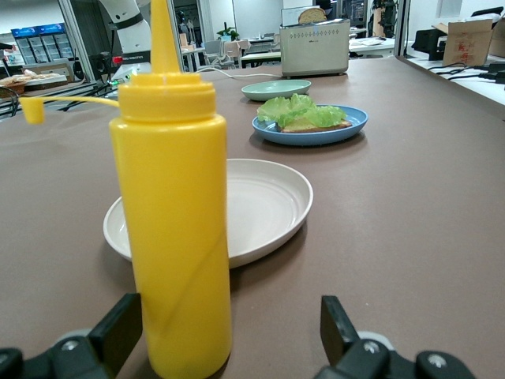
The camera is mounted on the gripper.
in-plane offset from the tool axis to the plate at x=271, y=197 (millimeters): right: 30 / up: 34
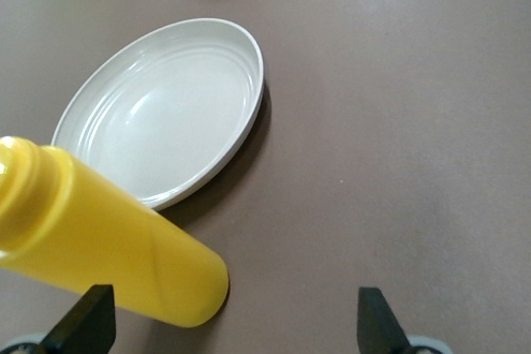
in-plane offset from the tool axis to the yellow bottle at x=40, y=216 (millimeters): left: 66 / up: 39
